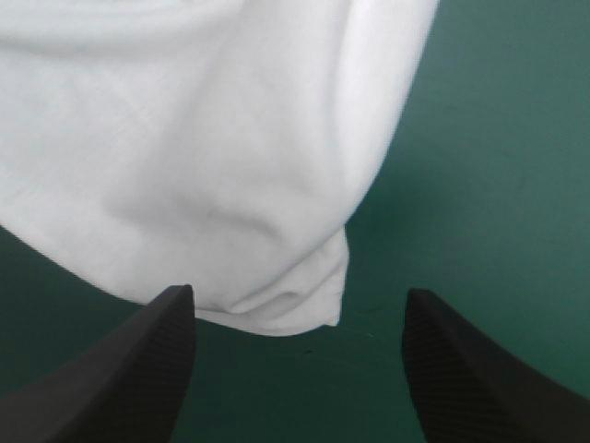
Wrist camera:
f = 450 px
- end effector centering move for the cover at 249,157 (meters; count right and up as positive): -0.02, 0.03
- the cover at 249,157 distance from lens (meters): 0.16
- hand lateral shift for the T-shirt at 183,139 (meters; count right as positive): -0.04
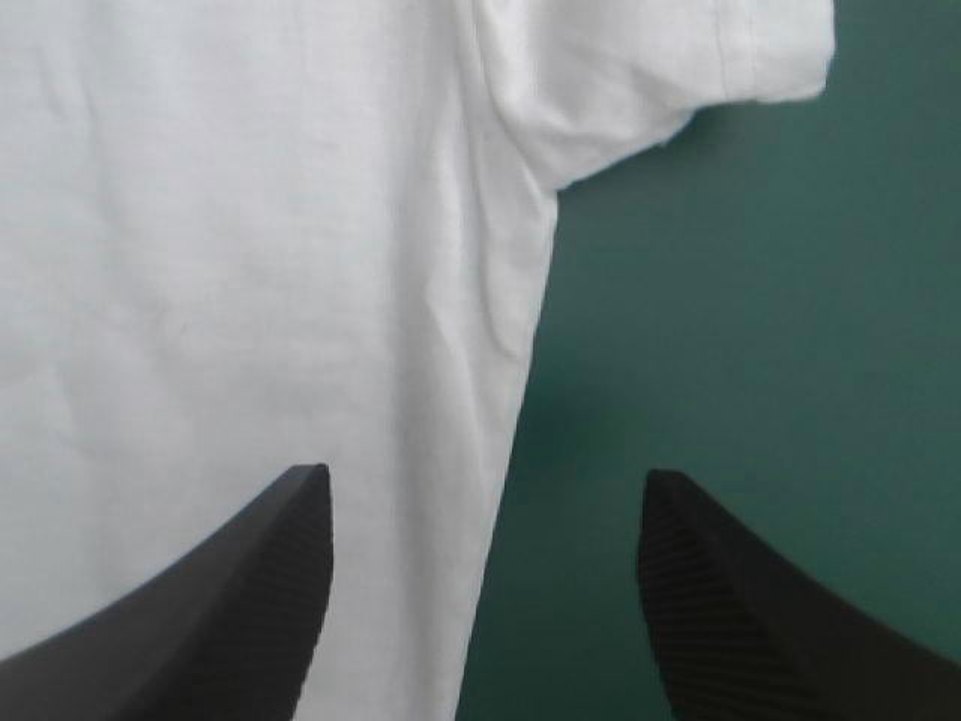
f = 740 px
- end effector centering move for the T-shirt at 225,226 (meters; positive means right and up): -0.06, 0.03
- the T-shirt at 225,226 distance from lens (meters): 0.18
